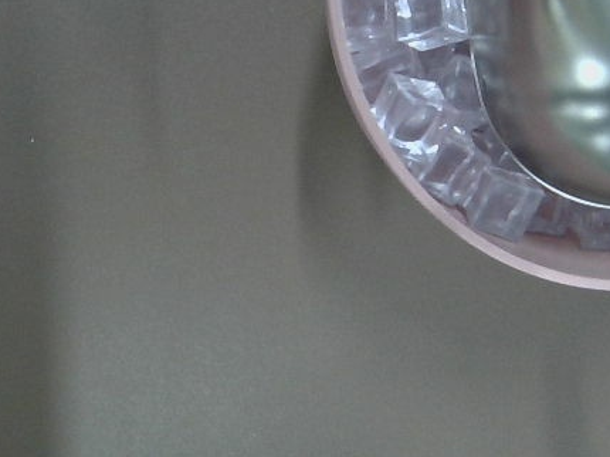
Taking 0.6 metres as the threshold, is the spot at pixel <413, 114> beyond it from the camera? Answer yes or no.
no
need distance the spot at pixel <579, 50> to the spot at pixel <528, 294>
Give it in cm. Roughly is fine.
Roughly 14 centimetres in a straight line.
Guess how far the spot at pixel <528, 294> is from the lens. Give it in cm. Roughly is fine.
Close to 32 centimetres.
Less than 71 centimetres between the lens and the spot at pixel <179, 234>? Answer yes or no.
yes
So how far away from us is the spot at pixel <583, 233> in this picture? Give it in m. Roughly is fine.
Estimated at 0.25 metres.
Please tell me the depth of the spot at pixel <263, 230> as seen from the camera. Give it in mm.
The depth is 293 millimetres.
